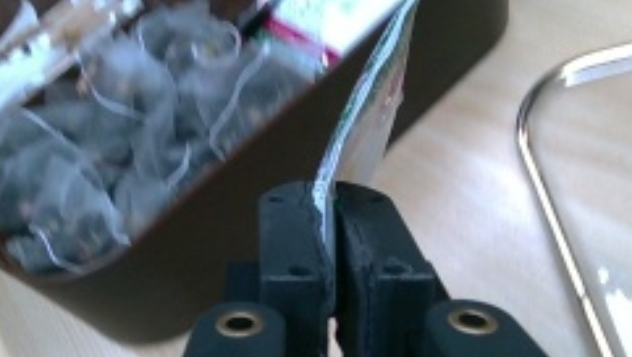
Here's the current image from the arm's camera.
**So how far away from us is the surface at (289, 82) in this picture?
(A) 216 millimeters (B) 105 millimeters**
A

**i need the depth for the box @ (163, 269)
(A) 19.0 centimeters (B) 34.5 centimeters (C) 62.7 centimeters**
A

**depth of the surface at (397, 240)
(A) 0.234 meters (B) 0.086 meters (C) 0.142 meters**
B

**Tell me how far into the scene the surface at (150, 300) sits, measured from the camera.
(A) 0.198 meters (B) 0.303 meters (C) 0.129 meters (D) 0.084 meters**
A

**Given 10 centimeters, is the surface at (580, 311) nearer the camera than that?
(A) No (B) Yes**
A

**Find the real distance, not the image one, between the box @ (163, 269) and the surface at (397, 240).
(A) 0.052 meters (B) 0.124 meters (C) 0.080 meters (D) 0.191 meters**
B

